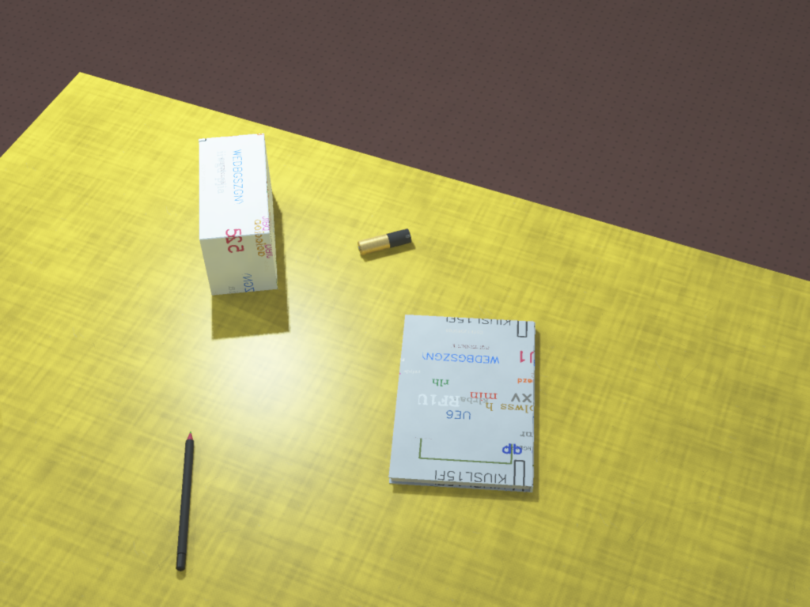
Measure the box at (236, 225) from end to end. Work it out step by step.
Physical size ≈ 14.9 cm
Edge pixels: (231, 137), (240, 291)
Size in pixels = √((240 − 231)² + (291 − 137)²) = 154 px
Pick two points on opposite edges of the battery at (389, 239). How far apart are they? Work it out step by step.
Physical size ≈ 5.2 cm
Edge pixels: (357, 248), (410, 235)
Size in pixels = √((410 − 357)² + (248 − 235)²) = 55 px
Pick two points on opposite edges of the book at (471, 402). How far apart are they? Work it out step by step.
Physical size ≈ 11.5 cm
Edge pixels: (397, 398), (533, 406)
Size in pixels = √((533 − 397)² + (406 − 398)²) = 136 px
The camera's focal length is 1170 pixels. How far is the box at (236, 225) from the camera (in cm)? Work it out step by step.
Distance from the camera = focal length × physical size / size in pixels = 1170 × 14.9 / 154 = 113.2 cm
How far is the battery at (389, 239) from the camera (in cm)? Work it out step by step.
Distance from the camera = focal length × physical size / size in pixels = 1170 × 5.2 / 55 = 110.6 cm
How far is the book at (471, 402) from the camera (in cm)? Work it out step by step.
Distance from the camera = focal length × physical size / size in pixels = 1170 × 11.5 / 136 = 98.9 cm
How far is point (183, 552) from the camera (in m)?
0.912
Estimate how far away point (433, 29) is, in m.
2.533
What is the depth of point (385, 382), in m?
1.021
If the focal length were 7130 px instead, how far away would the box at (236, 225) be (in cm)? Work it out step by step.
Distance from the camera = focal length × physical size / size in pixels = 7130 × 14.9 / 154 = 689.9 cm
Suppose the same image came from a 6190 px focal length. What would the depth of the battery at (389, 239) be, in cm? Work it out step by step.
Distance from the camera = focal length × physical size / size in pixels = 6190 × 5.2 / 55 = 585.2 cm
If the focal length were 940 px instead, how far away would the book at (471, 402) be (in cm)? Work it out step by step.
Distance from the camera = focal length × physical size / size in pixels = 940 × 11.5 / 136 = 79.5 cm
